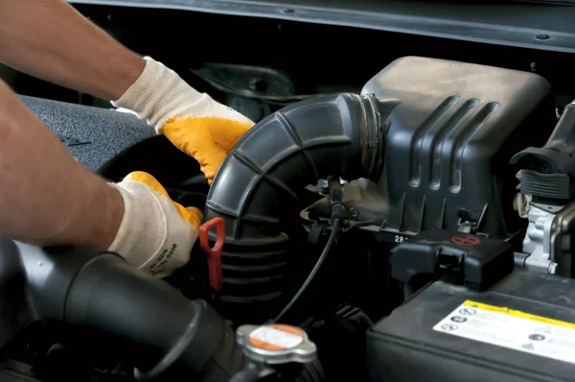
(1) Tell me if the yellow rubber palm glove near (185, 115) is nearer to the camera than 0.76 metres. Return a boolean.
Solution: false
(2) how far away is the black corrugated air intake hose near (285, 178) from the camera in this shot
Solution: About 1.39 metres from the camera.
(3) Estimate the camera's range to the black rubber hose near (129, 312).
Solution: It's about 1.18 metres away.
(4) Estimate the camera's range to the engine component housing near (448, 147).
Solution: Around 1.36 metres.
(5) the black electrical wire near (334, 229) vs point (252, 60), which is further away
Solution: Point (252, 60) lies farther out.
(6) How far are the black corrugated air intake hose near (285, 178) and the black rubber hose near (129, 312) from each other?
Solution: They're about 0.28 metres apart.
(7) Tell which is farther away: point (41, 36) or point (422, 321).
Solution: That would be point (41, 36).
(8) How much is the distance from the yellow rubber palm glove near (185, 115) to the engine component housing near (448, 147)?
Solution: About 0.40 metres.
